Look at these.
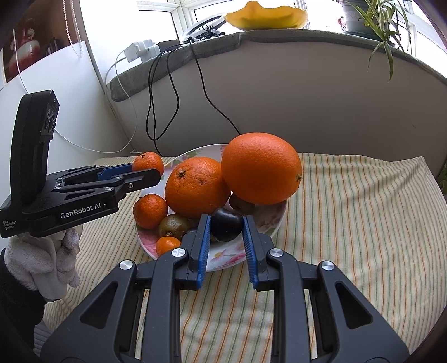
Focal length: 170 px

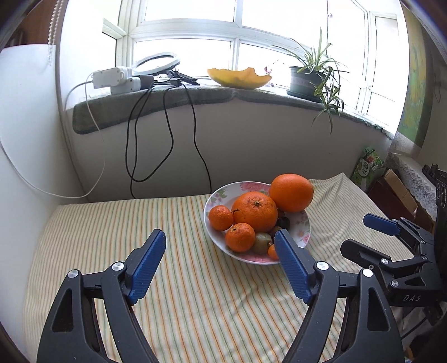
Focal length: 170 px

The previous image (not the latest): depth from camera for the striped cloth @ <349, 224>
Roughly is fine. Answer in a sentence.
The striped cloth @ <349, 224> appears at a camera distance of 0.15 m.

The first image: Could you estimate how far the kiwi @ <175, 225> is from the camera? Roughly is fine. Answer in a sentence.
Relative to the camera, the kiwi @ <175, 225> sits at a depth of 0.15 m.

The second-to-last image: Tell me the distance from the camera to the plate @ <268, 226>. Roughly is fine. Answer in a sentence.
Looking through the camera, the plate @ <268, 226> is about 0.15 m away.

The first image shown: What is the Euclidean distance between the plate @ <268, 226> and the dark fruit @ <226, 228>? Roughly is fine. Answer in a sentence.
From the plate @ <268, 226> to the dark fruit @ <226, 228> it is 0.05 m.

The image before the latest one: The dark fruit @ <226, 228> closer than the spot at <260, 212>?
yep

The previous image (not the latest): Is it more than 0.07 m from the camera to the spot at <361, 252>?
yep

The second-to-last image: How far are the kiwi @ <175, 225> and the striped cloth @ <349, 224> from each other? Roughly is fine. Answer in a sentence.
The direct distance between the kiwi @ <175, 225> and the striped cloth @ <349, 224> works out to 0.19 m.

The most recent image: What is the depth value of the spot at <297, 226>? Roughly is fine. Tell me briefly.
The spot at <297, 226> is at a depth of 0.27 m.

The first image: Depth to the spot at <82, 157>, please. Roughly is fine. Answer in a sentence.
The estimated depth of the spot at <82, 157> from the camera is 0.38 m.

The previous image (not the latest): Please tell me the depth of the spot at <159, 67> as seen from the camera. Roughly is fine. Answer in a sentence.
From the lens, the spot at <159, 67> is about 0.33 m away.

